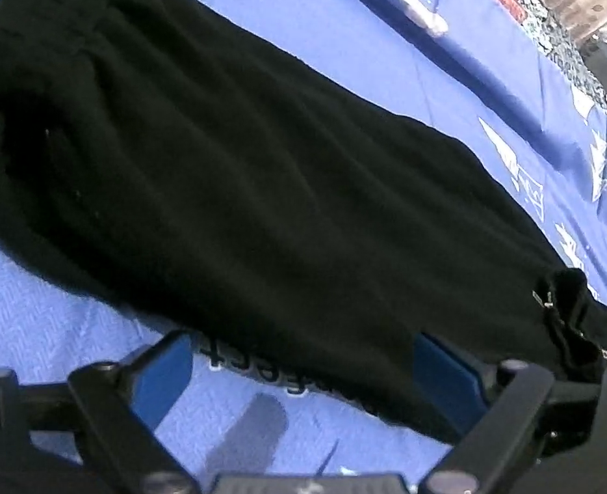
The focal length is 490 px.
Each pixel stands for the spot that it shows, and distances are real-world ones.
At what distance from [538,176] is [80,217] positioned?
63.5cm

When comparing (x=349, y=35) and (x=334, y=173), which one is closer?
(x=334, y=173)

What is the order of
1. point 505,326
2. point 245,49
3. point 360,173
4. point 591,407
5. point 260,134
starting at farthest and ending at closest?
point 505,326
point 360,173
point 245,49
point 260,134
point 591,407

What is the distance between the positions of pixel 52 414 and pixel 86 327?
7.0cm

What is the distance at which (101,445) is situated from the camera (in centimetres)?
6.9

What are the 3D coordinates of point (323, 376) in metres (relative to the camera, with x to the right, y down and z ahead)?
(0.008, 0.053, 0.196)

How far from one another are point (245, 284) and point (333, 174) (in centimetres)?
12.2

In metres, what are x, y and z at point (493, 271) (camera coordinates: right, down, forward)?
(0.147, 0.020, 0.357)

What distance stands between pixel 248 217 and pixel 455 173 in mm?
251

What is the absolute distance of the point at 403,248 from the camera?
0.950 ft

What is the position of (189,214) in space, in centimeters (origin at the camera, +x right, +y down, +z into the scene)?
(-3.7, -1.0, 15.4)

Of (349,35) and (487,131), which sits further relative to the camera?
(487,131)

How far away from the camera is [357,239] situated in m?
0.26

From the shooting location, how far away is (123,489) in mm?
62

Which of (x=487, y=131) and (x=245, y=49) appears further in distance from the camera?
(x=487, y=131)

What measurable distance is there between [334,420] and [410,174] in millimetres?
190

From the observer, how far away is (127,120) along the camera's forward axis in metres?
0.15

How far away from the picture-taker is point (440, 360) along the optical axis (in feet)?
0.38

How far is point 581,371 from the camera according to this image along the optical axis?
1.150 ft

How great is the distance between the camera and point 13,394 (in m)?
0.08

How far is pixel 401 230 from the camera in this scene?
296 millimetres

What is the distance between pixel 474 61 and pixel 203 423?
22.73 inches

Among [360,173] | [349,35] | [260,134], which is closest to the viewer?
[260,134]
